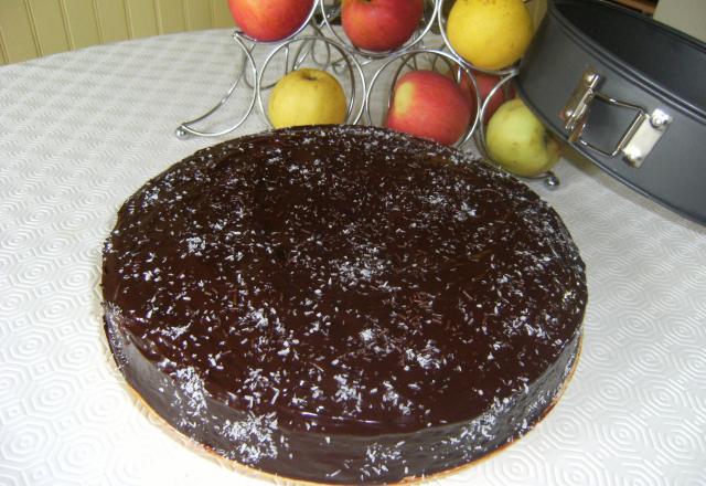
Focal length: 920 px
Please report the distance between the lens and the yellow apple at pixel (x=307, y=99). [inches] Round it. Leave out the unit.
30
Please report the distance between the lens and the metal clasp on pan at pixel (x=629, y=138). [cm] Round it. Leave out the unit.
65
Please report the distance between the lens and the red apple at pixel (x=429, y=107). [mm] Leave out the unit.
756
